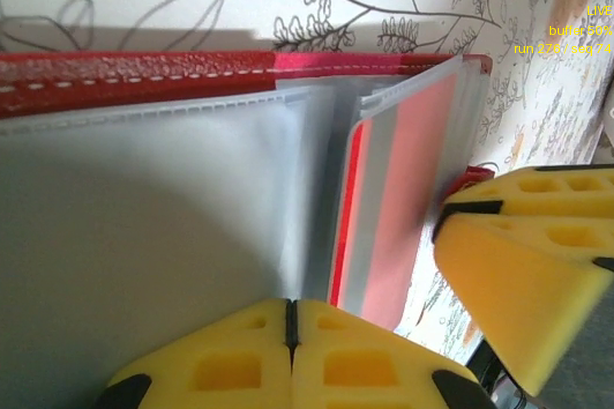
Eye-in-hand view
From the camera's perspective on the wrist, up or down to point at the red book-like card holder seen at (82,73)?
up
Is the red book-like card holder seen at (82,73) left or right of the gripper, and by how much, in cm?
left 2.5 cm
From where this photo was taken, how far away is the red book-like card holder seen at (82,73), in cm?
about 5.2 cm
